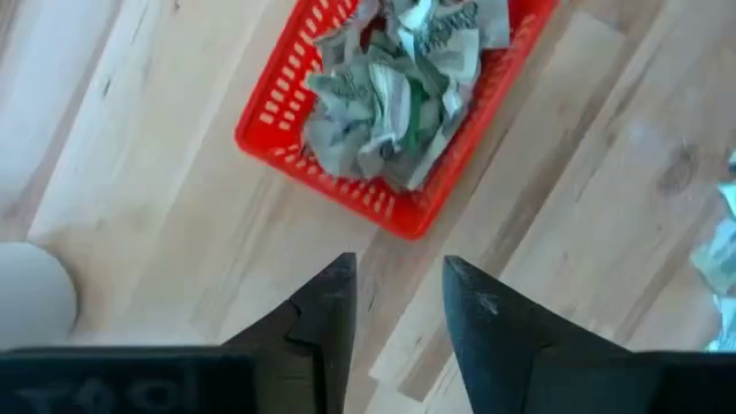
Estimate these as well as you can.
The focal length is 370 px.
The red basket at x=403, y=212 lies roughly 103 mm from the fingertips.
